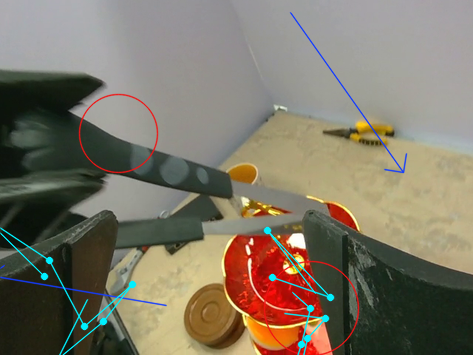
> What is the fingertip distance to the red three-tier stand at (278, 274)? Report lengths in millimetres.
Approximately 233 millimeters.
